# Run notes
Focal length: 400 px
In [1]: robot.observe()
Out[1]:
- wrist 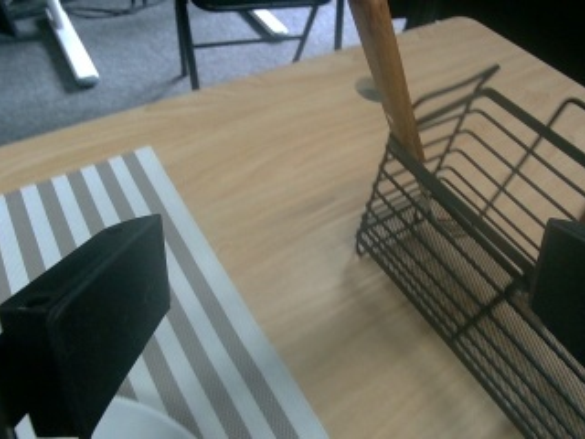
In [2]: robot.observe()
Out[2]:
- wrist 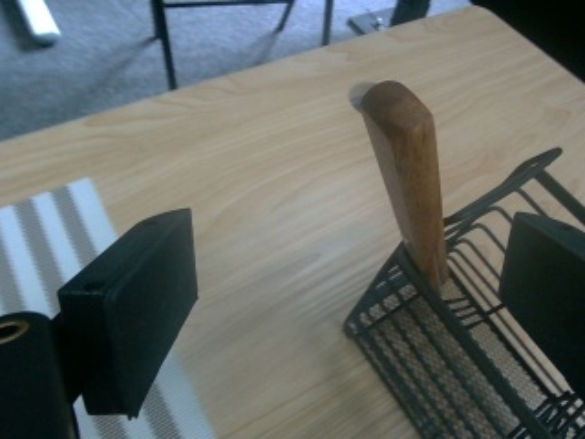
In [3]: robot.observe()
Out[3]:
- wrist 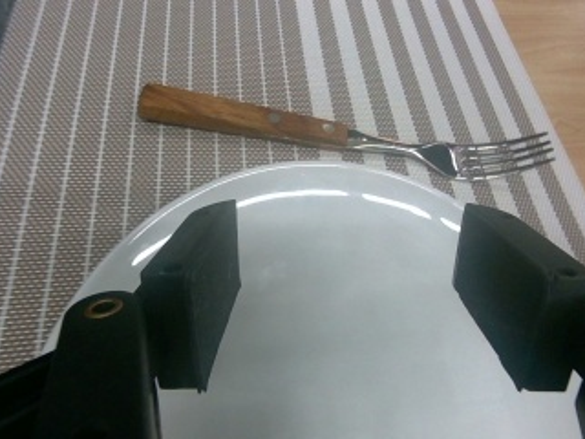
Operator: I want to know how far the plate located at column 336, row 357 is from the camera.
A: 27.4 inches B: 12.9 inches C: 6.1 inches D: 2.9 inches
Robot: C
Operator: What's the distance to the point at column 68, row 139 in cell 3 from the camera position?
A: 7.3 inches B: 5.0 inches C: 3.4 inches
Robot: A
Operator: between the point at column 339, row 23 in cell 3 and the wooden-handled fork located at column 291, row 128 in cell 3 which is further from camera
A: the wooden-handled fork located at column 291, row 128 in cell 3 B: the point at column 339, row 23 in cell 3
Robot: B
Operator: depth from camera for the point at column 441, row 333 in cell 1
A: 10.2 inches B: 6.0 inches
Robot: A
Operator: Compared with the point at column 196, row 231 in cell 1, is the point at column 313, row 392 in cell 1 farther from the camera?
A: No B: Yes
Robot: A
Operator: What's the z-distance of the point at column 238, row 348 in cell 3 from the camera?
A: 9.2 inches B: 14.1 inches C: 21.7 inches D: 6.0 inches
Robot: D
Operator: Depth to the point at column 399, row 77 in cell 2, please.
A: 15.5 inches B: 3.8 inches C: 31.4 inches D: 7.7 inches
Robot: A
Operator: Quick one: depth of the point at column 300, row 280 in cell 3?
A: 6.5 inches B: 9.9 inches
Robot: A
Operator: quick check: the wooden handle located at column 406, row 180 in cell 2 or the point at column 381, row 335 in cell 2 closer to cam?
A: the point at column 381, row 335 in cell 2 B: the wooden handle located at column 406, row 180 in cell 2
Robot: B
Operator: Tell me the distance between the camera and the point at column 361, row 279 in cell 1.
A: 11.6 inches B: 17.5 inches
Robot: A
